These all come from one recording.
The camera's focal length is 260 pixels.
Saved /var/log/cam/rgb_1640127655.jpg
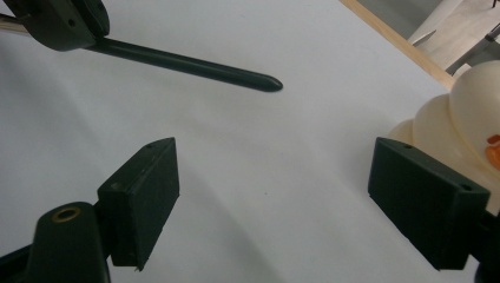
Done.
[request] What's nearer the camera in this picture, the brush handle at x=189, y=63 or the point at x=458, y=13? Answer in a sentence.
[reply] The brush handle at x=189, y=63 is closer.
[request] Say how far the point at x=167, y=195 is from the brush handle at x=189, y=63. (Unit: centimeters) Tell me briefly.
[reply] Around 5.7 cm, point to point.
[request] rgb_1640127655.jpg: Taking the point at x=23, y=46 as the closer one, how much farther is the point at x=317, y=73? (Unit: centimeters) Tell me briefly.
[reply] Close to 8.5 cm.
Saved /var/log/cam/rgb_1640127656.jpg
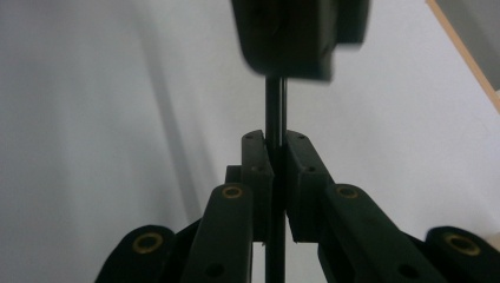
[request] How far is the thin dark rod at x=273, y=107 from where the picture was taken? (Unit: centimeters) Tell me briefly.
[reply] Somewhere near 9.5 cm.
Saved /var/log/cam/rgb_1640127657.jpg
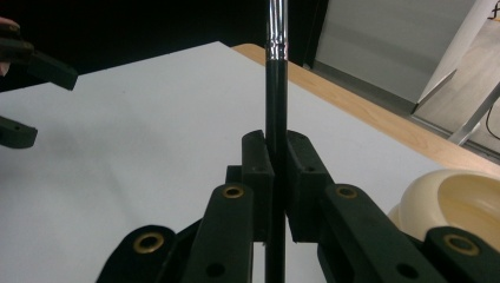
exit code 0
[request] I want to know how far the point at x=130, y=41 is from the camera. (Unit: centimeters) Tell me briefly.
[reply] Estimated at 80.6 cm.
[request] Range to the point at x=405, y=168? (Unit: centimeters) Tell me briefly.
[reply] Roughly 31.6 cm from the viewpoint.
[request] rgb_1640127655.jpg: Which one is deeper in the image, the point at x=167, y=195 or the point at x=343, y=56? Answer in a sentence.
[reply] I'd go with the point at x=343, y=56.
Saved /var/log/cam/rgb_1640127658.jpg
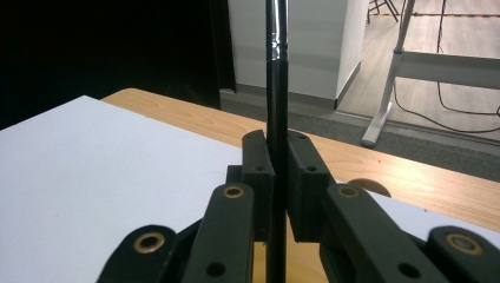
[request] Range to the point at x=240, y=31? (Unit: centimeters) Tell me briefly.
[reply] Depth: 169.1 cm.
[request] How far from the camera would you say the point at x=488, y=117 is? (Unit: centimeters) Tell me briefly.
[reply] Close to 146.8 cm.
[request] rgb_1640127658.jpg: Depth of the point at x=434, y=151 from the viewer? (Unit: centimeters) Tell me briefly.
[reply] 128.4 cm, roughly.
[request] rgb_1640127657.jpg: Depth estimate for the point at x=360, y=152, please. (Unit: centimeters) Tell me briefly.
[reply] Depth: 33.5 cm.
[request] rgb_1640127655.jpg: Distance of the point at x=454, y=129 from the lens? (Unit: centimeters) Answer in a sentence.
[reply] That's 16.4 cm.
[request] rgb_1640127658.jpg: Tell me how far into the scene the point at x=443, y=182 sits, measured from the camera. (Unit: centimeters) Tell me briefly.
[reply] Around 29.3 cm.
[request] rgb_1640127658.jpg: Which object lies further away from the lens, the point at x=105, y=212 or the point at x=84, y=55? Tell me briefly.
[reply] Farther: the point at x=84, y=55
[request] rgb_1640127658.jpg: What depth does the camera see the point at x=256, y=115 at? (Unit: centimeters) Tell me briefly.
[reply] Somewhere near 168.2 cm.
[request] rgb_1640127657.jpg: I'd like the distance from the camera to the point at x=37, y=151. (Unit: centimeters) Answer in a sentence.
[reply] It's roughly 30.0 cm from the lens.
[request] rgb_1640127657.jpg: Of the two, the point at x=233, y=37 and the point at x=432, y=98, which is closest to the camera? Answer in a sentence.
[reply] The point at x=233, y=37 is nearer the lens.
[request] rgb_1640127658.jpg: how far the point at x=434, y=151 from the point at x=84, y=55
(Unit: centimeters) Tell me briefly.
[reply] Roughly 160.0 cm.
